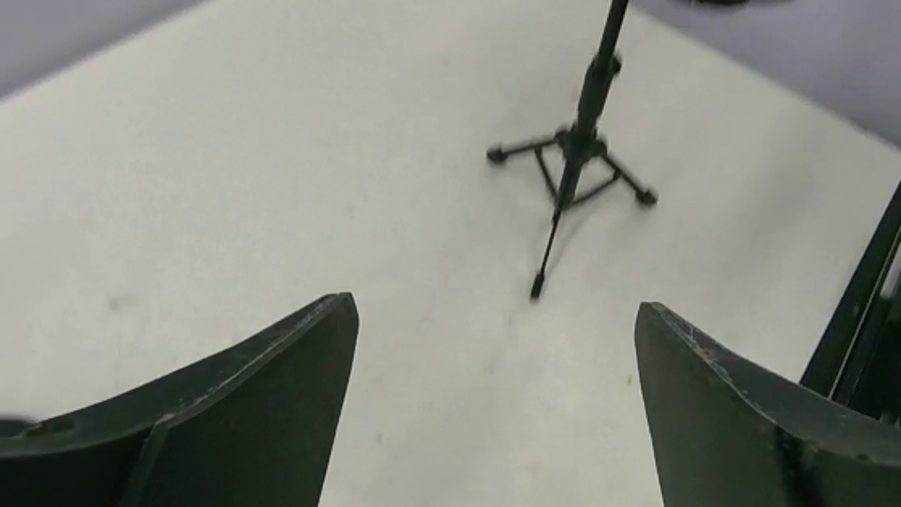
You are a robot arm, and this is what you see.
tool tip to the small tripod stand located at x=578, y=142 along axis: 283 mm
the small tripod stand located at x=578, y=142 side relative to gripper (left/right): right
